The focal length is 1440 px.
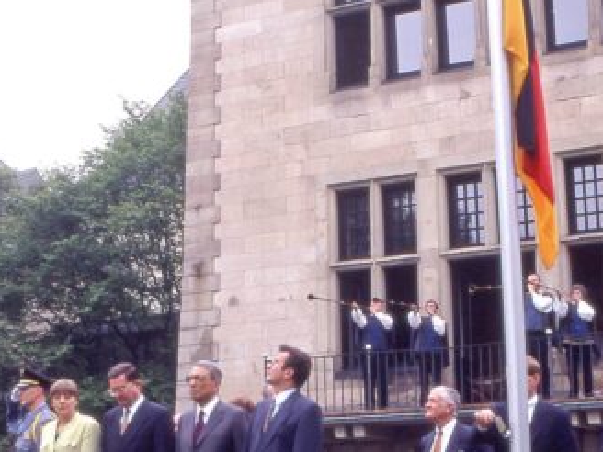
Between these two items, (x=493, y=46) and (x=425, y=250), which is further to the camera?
(x=425, y=250)

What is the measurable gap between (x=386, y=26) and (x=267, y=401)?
1610cm

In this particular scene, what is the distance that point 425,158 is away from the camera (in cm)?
2526

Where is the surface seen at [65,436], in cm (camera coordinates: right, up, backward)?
(-198, -177, -1199)

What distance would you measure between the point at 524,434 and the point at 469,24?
1754 cm

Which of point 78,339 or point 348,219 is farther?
point 78,339

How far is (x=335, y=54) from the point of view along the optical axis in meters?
26.6

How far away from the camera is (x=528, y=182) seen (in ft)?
34.4

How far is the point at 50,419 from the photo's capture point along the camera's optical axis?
12808 mm

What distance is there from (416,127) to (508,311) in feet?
52.7

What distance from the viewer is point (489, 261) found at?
2502 centimetres

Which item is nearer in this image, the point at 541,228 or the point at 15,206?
the point at 541,228

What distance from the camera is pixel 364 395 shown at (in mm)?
24190

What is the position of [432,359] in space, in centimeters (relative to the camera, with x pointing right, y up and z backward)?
(217, -220, -2387)

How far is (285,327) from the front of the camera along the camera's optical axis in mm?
25656

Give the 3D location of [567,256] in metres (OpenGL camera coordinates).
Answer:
(4.42, -0.51, -24.16)

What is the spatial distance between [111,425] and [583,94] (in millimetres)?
14350

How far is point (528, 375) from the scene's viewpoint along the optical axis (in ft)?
32.2

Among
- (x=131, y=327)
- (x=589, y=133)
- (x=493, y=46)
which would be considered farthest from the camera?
(x=131, y=327)

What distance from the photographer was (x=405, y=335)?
2536 cm

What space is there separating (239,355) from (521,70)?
634 inches

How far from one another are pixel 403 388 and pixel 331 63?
622 cm

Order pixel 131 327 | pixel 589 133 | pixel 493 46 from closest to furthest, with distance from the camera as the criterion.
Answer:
pixel 493 46 → pixel 589 133 → pixel 131 327
